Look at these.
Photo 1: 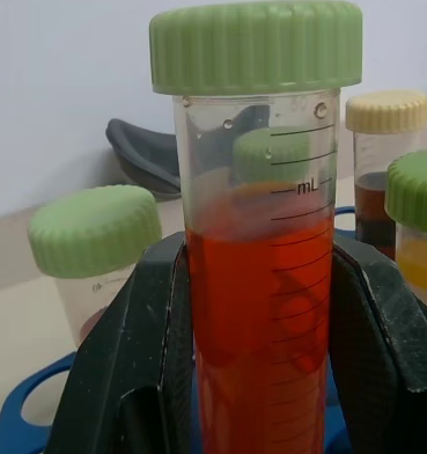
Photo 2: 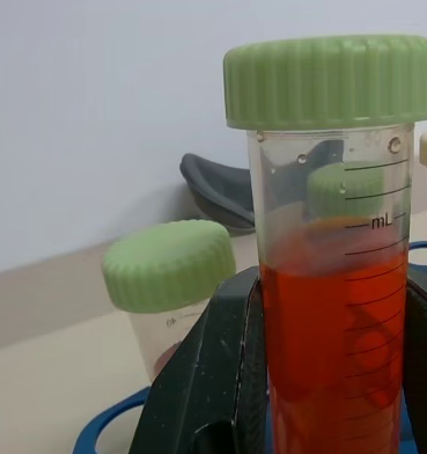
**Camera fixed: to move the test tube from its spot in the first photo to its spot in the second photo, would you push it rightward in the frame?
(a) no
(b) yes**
b

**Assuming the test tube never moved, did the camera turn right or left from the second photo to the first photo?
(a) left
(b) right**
b

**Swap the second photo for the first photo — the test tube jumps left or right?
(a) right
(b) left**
b

